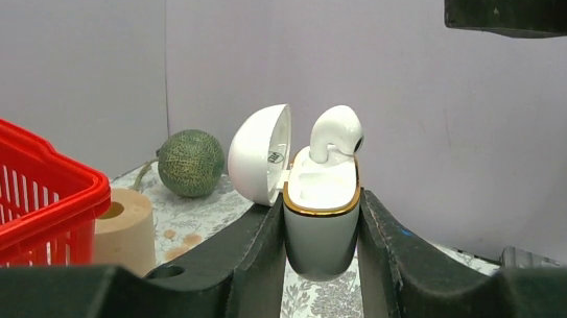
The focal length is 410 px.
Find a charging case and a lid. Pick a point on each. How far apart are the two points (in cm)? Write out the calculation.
Charging case: at (321, 191), depth ≈ 11.9 cm
Lid: at (258, 156), depth ≈ 11.0 cm
Offset in the image plane ≈ 2.0 cm
Depth offset = 11.9 - 11.0 = 0.9 cm
Straight-line distance = √(offset in the image plane² + depth offset²) = √(2.0² + 0.9²) = 2.2 cm
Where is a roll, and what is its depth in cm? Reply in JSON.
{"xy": [123, 243], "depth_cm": 49.9}
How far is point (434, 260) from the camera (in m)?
0.083
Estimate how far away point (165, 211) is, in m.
0.712
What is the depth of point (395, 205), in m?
0.789
